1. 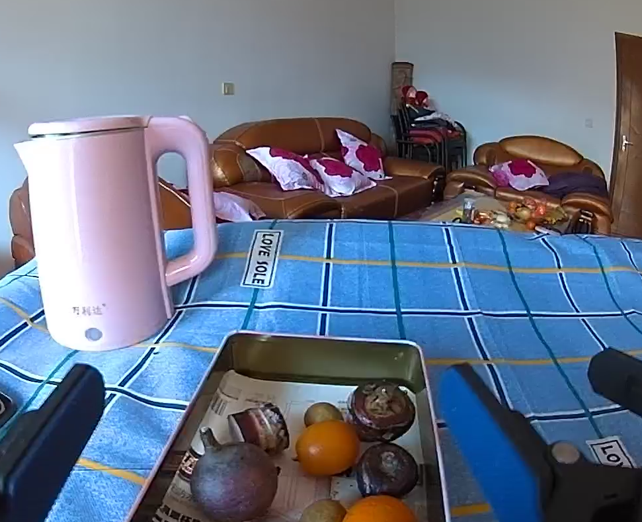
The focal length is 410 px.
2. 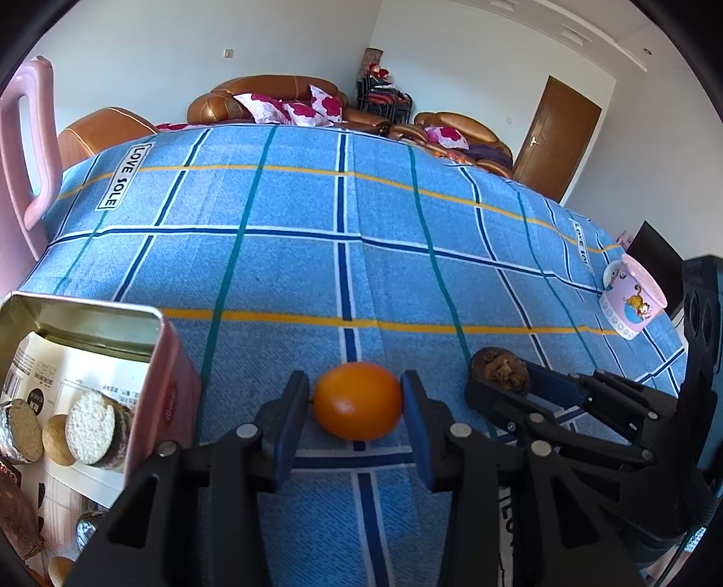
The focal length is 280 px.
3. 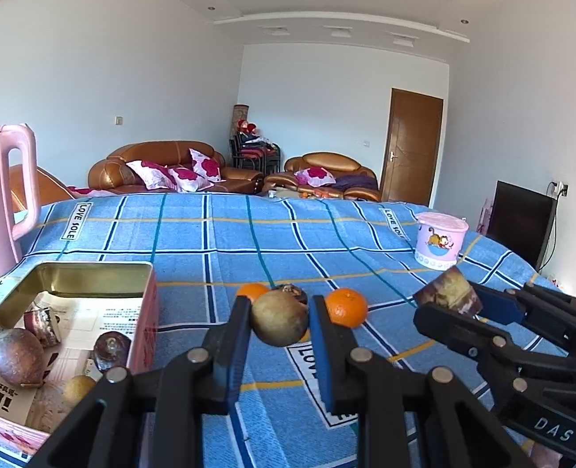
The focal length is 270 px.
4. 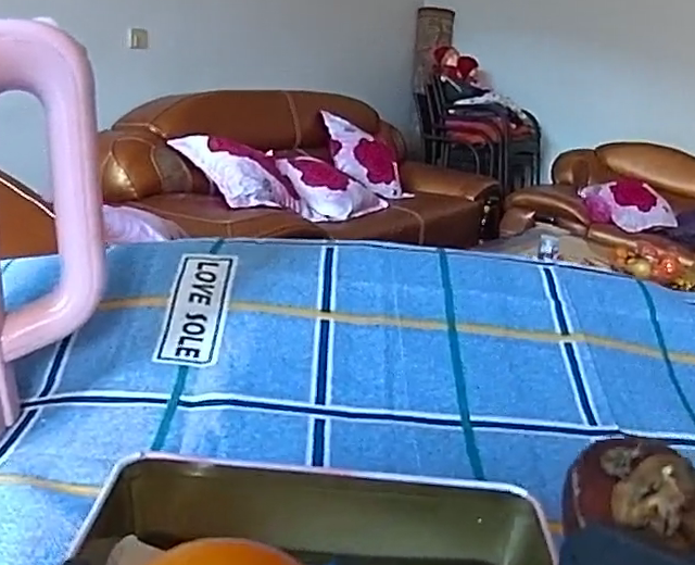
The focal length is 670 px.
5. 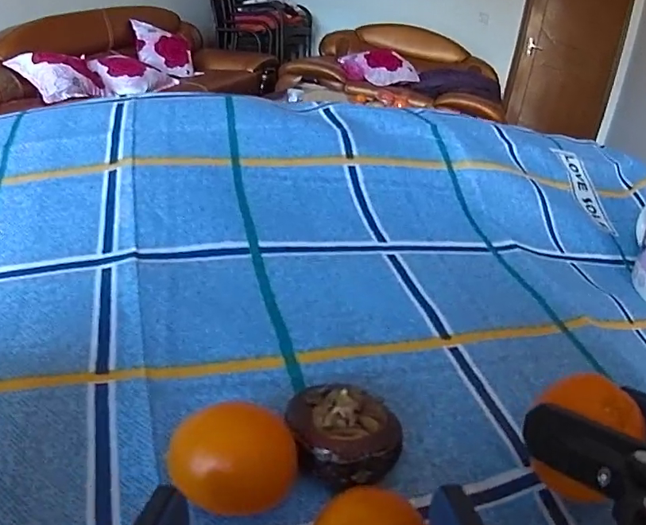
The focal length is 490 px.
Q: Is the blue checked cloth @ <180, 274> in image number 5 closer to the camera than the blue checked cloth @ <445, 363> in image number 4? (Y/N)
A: Y
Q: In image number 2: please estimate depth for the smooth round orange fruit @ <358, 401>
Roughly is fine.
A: 0.1 m
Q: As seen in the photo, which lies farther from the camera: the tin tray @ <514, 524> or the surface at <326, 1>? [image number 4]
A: The surface at <326, 1>
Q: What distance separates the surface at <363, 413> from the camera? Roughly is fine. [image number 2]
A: 0.1 m
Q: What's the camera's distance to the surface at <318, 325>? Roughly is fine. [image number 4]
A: 0.4 m
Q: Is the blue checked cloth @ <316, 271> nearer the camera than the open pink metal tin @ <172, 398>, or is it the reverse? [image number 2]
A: The open pink metal tin
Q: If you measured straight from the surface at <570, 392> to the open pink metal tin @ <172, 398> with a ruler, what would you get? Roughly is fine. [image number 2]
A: 0.2 m
